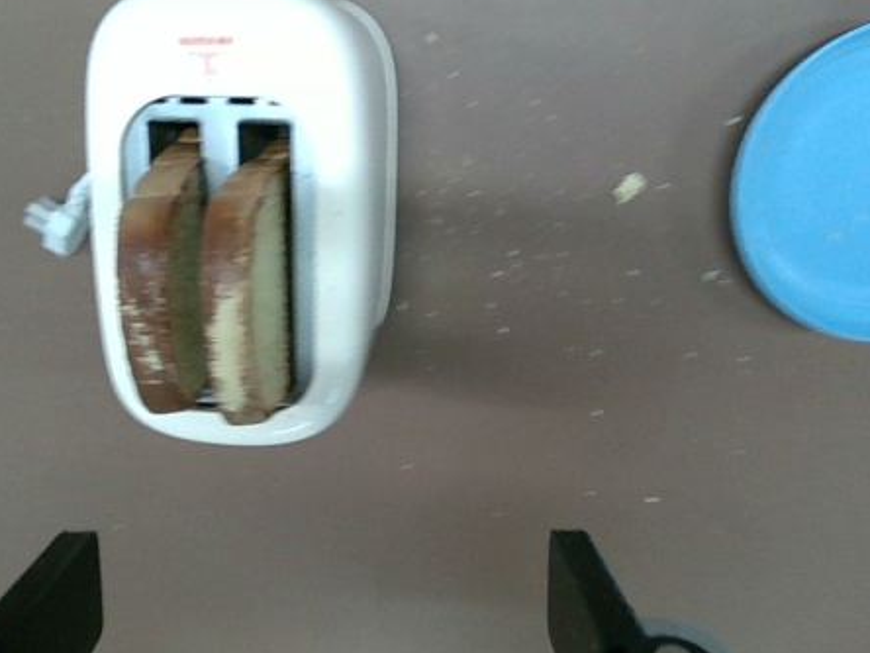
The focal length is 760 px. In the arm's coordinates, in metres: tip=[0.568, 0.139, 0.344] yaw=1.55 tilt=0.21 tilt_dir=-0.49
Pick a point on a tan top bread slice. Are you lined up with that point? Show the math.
Tan top bread slice: pixel (161, 220)
Spot straight below the gripper: (409, 210)
Offset right in the image ≈ -0.085 m
Offset up in the image ≈ 0.040 m
Image right, in the arm's axes = (cos(yaw), sin(yaw)) = (cos(1.55), sin(1.55)) = (0.021, 1.000)
Image up, in the arm's axes = (-sin(yaw), cos(yaw)) = (-1.000, 0.021)
Move = offset right × image right + offset up × image up = -0.085 × (0.021, 1.000) + 0.040 × (-1.000, 0.021) = (-0.042, -0.084) m
Target = tip + move = (0.568, 0.139) + (-0.042, -0.084) = (0.526, 0.055) m
Length of the move = √((-0.042)² + (-0.084)²) = 0.094 m
Lined up (within 0.02 m)? 0.094 ≥ 0.02, so no
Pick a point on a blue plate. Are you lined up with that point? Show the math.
Blue plate: pixel (863, 193)
Spot straight below the gripper: (409, 210)
Offset right in the image ≈ 0.283 m
Offset up in the image ≈ 0.013 m
Image right, in the arm's axes = (cos(yaw), sin(yaw)) = (cos(1.55), sin(1.55)) = (0.021, 1.000)
Image up, in the arm's axes = (-sin(yaw), cos(yaw)) = (-1.000, 0.021)
Move = offset right × image right + offset up × image up = 0.283 × (0.021, 1.000) + 0.013 × (-1.000, 0.021) = (-0.007, 0.283) m
Target = tip + move = (0.568, 0.139) + (-0.007, 0.283) = (0.561, 0.422) m
Length of the move = √((-0.007)² + 0.283²) = 0.283 m
Lined up (within 0.02 m)? 0.283 ≥ 0.02, so no
